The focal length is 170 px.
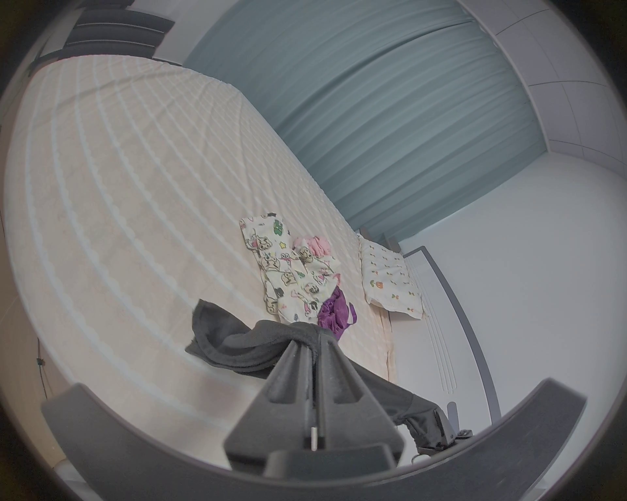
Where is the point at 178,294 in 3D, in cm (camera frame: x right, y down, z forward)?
(-23.1, 7.6, 24.0)

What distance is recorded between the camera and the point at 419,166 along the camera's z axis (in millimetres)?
1266

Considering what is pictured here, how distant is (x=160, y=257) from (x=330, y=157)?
1.504 m

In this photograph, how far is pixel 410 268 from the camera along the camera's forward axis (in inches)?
47.56

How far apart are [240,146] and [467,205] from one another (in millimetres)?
1958

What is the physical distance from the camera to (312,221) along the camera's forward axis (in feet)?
2.685

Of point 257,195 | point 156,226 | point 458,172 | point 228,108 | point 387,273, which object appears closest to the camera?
point 156,226

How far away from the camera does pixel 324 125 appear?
4.168 ft

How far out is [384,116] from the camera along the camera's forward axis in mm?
1127

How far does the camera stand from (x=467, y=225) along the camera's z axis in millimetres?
1111

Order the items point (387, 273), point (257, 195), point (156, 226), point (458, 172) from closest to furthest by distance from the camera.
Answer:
point (156, 226), point (257, 195), point (387, 273), point (458, 172)

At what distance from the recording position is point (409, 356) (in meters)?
0.711

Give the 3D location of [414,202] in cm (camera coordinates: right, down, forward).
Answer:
(97.4, -46.3, 145.2)

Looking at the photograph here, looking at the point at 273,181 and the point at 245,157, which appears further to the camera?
the point at 273,181

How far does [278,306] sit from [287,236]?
22.4 cm

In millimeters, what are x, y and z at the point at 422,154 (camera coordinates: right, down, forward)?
(959, -845, 1202)

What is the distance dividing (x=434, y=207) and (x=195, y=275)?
1.880m

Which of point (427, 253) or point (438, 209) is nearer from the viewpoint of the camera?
point (427, 253)

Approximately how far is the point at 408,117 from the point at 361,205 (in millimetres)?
914

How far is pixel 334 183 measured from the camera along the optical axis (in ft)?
4.995

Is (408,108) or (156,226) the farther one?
(408,108)

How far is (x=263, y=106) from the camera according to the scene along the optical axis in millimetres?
1255

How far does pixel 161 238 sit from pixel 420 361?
3.508 feet
